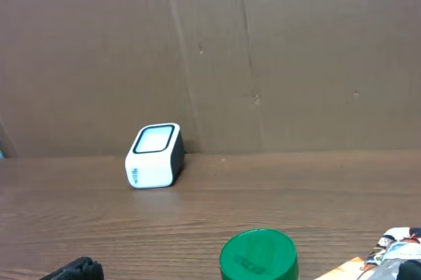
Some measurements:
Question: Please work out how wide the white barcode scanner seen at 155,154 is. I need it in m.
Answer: It's about 0.108 meters across.

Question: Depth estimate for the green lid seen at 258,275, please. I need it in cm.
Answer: Maybe 23.1 centimeters.

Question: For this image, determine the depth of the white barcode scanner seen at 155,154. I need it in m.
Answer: I'd say 0.556 meters.

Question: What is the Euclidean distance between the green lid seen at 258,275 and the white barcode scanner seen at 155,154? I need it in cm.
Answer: 39.0 centimeters or so.

